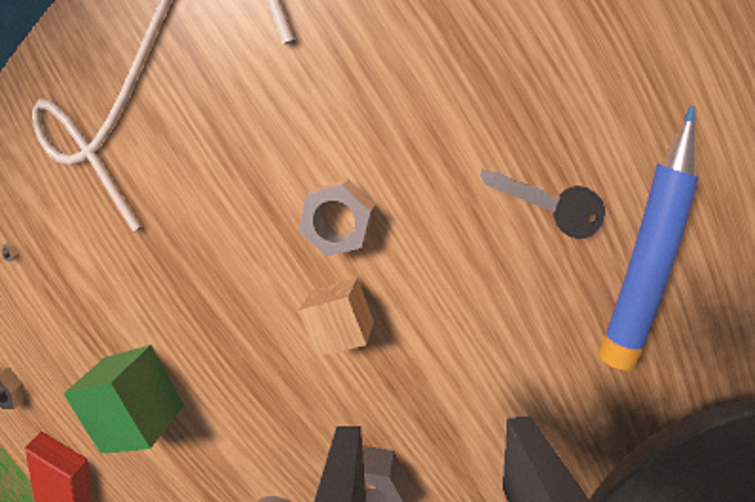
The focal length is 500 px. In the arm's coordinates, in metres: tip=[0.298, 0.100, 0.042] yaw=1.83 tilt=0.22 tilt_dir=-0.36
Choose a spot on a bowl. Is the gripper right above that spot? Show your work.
Bowl: pixel (735, 476)
Spot straight below the gripper: (443, 304)
Offset right in the picture ≈ 0.176 m
Offset up in the picture ≈ -0.107 m
Picture right, in the arm's axes = (cos(yaw), sin(yaw)) = (cos(1.83), sin(1.83)) = (-0.256, 0.967)
Picture up, in the arm's axes = (-sin(yaw), cos(yaw)) = (-0.967, -0.256)
Move = offset right × picture right + offset up × picture up = 0.176 × (-0.256, 0.967) + (-0.107) × (-0.967, -0.256) = (0.058, 0.198) m
Target = tip + move = (0.298, 0.100) + (0.058, 0.198) = (0.356, 0.298) m
Distance to move = √(0.058² + 0.198²) = 0.206 m
Lined up (within 0.02 m)? 0.206 ≥ 0.02, so no
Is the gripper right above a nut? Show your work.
Nut: pixel (323, 232)
Spot straight below the gripper: (443, 304)
Offset right in the picture ≈ -0.048 m
Offset up in the picture ≈ 0.033 m
Picture right, in the arm's axes = (cos(yaw), sin(yaw)) = (cos(1.83), sin(1.83)) = (-0.256, 0.967)
Picture up, in the arm's axes = (-sin(yaw), cos(yaw)) = (-0.967, -0.256)
Move = offset right × picture right + offset up × picture up = -0.048 × (-0.256, 0.967) + 0.033 × (-0.967, -0.256) = (-0.020, -0.055) m
Target = tip + move = (0.298, 0.100) + (-0.020, -0.055) = (0.278, 0.045) m
Distance to move = √((-0.020)² + (-0.055)²) = 0.059 m
Lined up (within 0.02 m)? 0.059 ≥ 0.02, so no
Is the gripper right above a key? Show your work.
Key: pixel (564, 205)
Spot straight below the gripper: (443, 304)
Offset right in the picture ≈ 0.048 m
Offset up in the picture ≈ 0.044 m
Picture right, in the arm's axes = (cos(yaw), sin(yaw)) = (cos(1.83), sin(1.83)) = (-0.256, 0.967)
Picture up, in the arm's axes = (-sin(yaw), cos(yaw)) = (-0.967, -0.256)
Move = offset right × picture right + offset up × picture up = 0.048 × (-0.256, 0.967) + 0.044 × (-0.967, -0.256) = (-0.055, 0.035) m
Target = tip + move = (0.298, 0.100) + (-0.055, 0.035) = (0.243, 0.135) m
Distance to move = √((-0.055)² + 0.035²) = 0.065 m
Lined up (within 0.02 m)? 0.065 ≥ 0.02, so no
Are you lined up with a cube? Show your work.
Cube: pixel (336, 317)
Spot straight below the gripper: (443, 304)
Offset right in the picture ≈ -0.042 m
Offset up in the picture ≈ 0.003 m
Picture right, in the arm's axes = (cos(yaw), sin(yaw)) = (cos(1.83), sin(1.83)) = (-0.256, 0.967)
Picture up, in the arm's axes = (-sin(yaw), cos(yaw)) = (-0.967, -0.256)
Move = offset right × picture right + offset up × picture up = -0.042 × (-0.256, 0.967) + 0.003 × (-0.967, -0.256) = (0.008, -0.041) m
Target = tip + move = (0.298, 0.100) + (0.008, -0.041) = (0.306, 0.059) m
Distance to move = √(0.008² + (-0.041)²) = 0.042 m
Lined up (within 0.02 m)? 0.042 ≥ 0.02, so no
